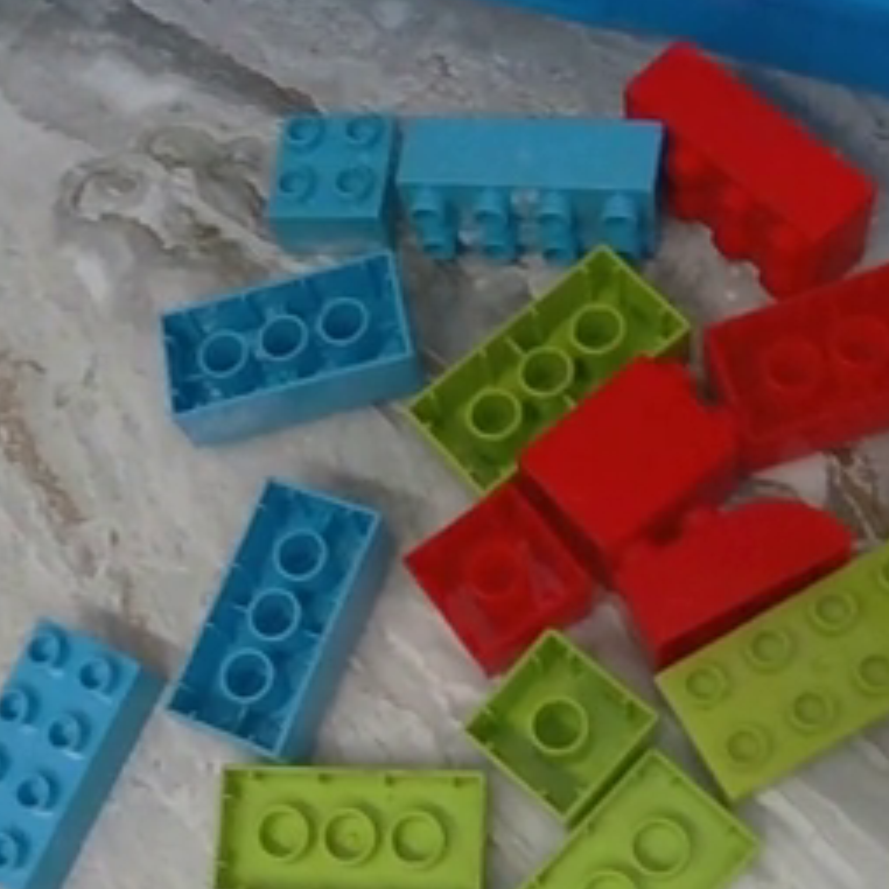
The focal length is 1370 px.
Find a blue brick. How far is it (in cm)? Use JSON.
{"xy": [36, 778], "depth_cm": 33.0}
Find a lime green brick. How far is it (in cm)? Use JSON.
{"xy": [596, 323], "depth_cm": 33.2}
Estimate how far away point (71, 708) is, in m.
0.338
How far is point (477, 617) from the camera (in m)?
0.318
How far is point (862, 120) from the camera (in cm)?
34.8
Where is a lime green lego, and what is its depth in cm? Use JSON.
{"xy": [876, 631], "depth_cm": 29.3}
